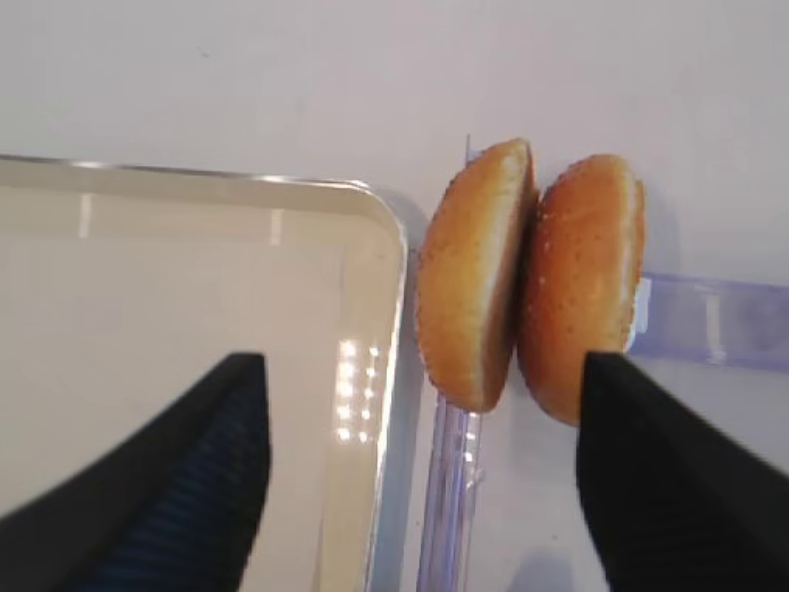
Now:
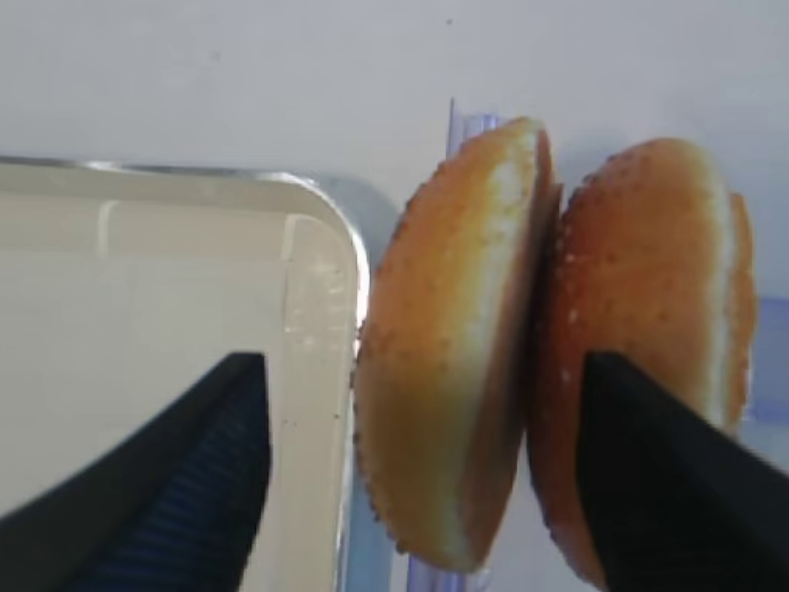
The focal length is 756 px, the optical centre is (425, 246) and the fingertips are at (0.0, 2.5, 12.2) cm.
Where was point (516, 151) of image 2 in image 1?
[516, 152]
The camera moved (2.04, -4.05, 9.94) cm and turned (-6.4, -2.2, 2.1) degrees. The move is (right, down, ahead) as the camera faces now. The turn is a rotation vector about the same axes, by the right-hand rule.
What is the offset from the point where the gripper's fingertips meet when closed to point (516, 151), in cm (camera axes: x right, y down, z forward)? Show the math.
Match in image 1: (516, 152)
Lens distortion: small
Corrected for the turn = (516, 152) rotated by (6.4, 2.2, -2.1) degrees = (543, 60)
Disparity in y = 60 - 151 = -91 px
Pixels from centre = 60 - 246 = -186 px
Depth = (focal length × move down - pixels from centre × move ahead) / disparity = (756 × (-4.05) - (-186) × 9.94) / (-91) = (-3061.8 - (-1848.84)) / (-91) = -1212.96 / (-91) = 13.3 cm
Right of the camera = (x - centre x) × depth / focal length = (516 - 425) × 13.3 / 756 = 1.6 cm
Down from the camera = (y - centre y) × depth / focal length = (151 - 246) × 13.3 / 756 = -1.7 cm
From the fingertips = (right, down, depth) - fingertips = (1.6, -1.7, 13.3) - (0.0, 2.5, 12.2) = (1.6, -4.2, 1.1) cm
Between the fingers? no
